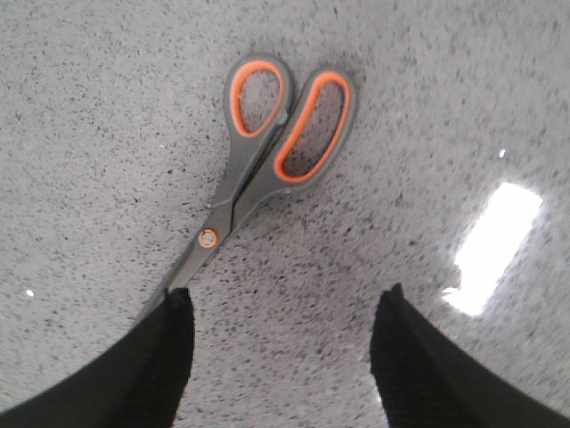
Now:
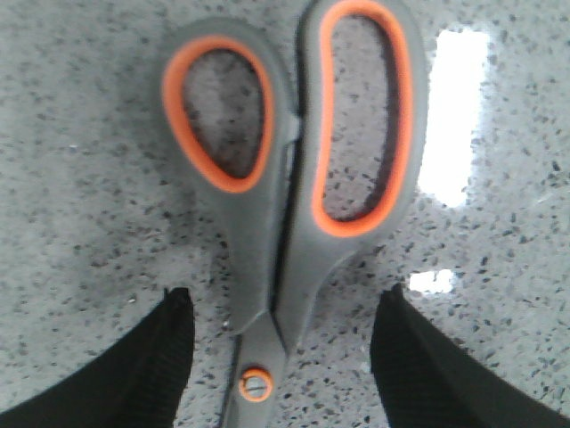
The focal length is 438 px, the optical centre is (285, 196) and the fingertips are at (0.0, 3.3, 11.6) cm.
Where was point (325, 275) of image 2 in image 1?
[267, 195]
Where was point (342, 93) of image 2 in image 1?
[315, 115]
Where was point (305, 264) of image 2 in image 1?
[259, 185]
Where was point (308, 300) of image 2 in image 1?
[253, 204]
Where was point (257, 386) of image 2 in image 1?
[208, 238]
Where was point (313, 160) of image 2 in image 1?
[285, 136]
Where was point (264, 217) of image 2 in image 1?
[251, 153]
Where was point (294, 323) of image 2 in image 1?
[241, 213]
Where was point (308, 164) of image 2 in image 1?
[282, 137]
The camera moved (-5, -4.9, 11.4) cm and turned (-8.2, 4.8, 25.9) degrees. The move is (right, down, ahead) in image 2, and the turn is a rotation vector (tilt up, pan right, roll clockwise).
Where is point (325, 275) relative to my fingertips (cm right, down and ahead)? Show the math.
Match in image 1: (267, 195)
Lens distortion: small
With the camera's turn undone = (267, 195) rotated by (8.2, -4.8, -25.9) degrees = (218, 150)
Parallax in y = 150 - 275 = -125 px
Pixels from centre = 150 - 196 = -46 px
Depth = (focal length * move down - pixels from centre * move ahead) / parallax = (438 * (-4.9) - (-46) * 11.4) / (-125) = (-2146.2 - (-524.4)) / (-125) = -1621.8 / (-125) = 13.0 cm
Right of the camera = (x - centre x) * depth / focal length = (325 - 285) * 13.0 / 438 = 1.2 cm
Down from the camera = (y - centre y) * depth / focal length = (275 - 196) * 13.0 / 438 = 2.3 cm
From the fingertips = (right, down, depth) - fingertips = (1.2, 2.3, 13.0) - (0.0, 3.3, 11.6) = (1.2, -1.0, 1.4) cm
Between the fingers? no
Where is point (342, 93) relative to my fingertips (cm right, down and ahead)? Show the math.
Match in image 1: (315, 115)
Lens distortion: small
With the camera's turn undone = (315, 115) rotated by (8.2, -4.8, -25.9) degrees = (226, 53)
Parallax in x = 226 - 342 = -116 px
Pixels from centre = 226 - 285 = -59 px
Depth = (focal length * move right - pixels from centre * move ahead) / parallax = (438 * (-5) - (-59) * 11.4) / (-116) = (-2190 - (-672.6)) / (-116) = -1517.4 / (-116) = 13.1 cm
Right of the camera = (x - centre x) * depth / focal length = (342 - 285) * 13.1 / 438 = 1.7 cm
Down from the camera = (y - centre y) * depth / focal length = (93 - 196) * 13.1 / 438 = -3.1 cm
From the fingertips = (right, down, depth) - fingertips = (1.7, -3.1, 13.1) - (0.0, 3.3, 11.6) = (1.7, -6.4, 1.5) cm
Between the fingers? no
